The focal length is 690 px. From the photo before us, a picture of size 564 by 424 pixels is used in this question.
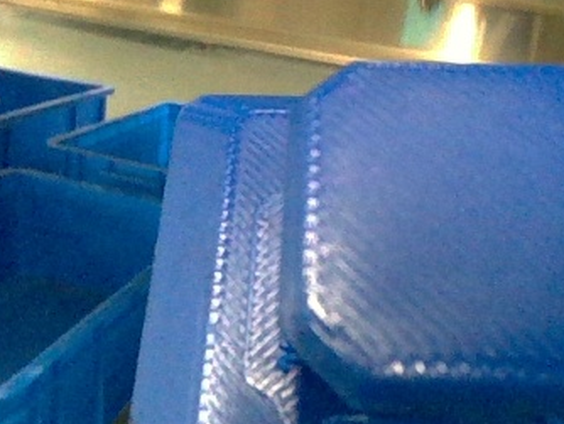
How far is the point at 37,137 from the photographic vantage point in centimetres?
124.1

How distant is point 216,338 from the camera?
64 millimetres

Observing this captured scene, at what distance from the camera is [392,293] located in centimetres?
6.1

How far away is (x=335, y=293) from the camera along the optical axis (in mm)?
61

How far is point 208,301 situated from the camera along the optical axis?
64mm

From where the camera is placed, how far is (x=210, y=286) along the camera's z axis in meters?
0.065

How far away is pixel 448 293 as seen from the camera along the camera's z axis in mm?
61

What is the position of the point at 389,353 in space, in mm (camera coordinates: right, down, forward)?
(9, 12, 59)

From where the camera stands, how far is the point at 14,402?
515 mm

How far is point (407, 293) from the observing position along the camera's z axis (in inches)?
2.39
